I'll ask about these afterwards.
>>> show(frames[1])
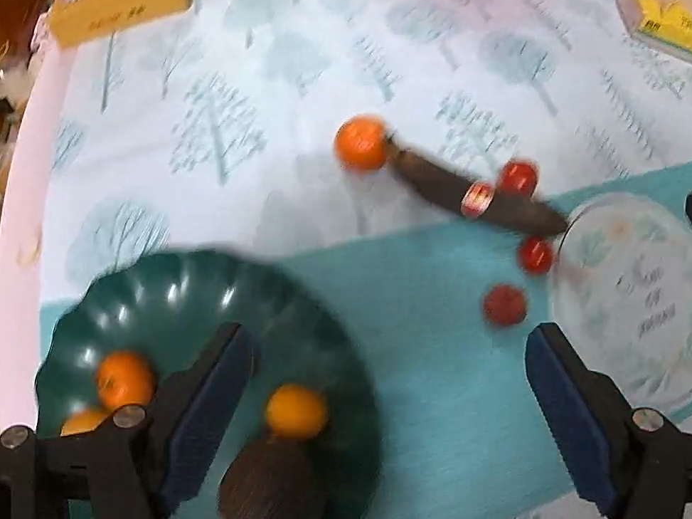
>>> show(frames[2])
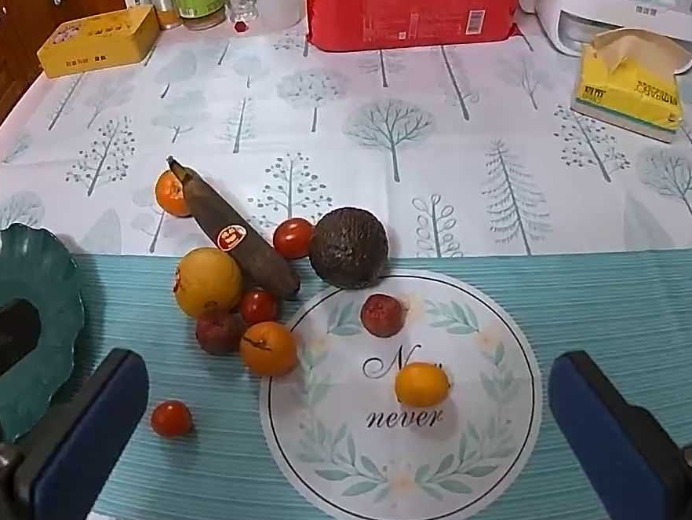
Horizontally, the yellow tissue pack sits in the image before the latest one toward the right.
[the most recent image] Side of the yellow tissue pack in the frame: right.
